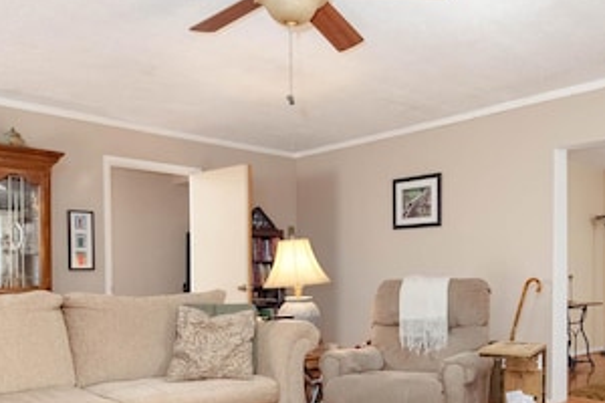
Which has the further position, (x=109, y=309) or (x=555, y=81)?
(x=555, y=81)

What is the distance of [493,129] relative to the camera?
4.90m

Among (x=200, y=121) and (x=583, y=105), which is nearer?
(x=583, y=105)

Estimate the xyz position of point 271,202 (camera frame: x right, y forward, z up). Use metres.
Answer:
(-0.29, 6.52, -0.03)

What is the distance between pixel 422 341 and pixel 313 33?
186 centimetres

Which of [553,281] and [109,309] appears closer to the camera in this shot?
[109,309]

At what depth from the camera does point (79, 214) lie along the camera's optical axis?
5314 millimetres

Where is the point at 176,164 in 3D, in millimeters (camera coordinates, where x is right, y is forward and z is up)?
(-1107, 5937, 307)

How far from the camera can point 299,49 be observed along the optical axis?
12.6 feet

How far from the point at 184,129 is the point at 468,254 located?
9.03 ft

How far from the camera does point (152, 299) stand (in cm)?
363

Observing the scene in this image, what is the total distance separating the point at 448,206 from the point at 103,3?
3.03 meters

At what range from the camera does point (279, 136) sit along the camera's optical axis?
19.9 ft

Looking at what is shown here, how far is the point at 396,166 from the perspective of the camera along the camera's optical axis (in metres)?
5.69

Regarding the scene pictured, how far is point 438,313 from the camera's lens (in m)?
3.67

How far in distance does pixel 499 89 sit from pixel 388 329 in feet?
6.30

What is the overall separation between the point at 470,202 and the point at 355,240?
1.37m

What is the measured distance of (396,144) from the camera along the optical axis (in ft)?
18.7

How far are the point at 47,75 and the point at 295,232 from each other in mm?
2772

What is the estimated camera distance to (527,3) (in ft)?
10.1

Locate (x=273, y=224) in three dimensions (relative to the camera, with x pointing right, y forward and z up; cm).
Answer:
(-27, 635, -25)

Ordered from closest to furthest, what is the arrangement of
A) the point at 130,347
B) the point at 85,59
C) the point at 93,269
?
1. the point at 130,347
2. the point at 85,59
3. the point at 93,269

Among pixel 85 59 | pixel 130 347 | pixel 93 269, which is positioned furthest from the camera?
pixel 93 269
